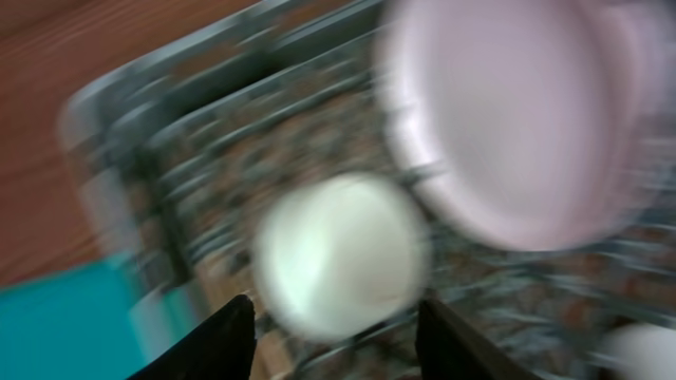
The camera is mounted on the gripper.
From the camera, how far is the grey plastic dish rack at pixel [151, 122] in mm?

305 mm

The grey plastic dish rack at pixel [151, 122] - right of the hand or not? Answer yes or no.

No

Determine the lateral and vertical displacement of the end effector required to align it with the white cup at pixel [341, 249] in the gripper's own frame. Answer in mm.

Right by 3 mm / down by 50 mm

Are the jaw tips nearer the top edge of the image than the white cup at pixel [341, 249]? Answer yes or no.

No

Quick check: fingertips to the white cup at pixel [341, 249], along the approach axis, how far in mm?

104 mm

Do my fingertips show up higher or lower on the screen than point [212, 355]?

Higher

